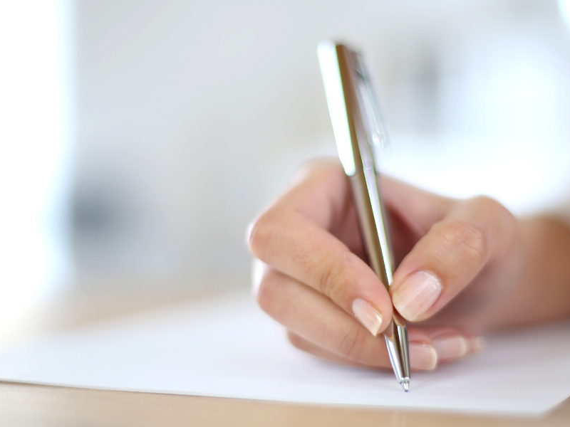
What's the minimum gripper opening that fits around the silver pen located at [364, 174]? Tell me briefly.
That'd be about 0.9 centimeters.
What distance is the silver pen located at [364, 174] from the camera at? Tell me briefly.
Close to 26.8 centimeters.
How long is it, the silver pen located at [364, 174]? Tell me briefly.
Maybe 12.5 centimeters.
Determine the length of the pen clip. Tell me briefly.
About 3.9 centimeters, I think.
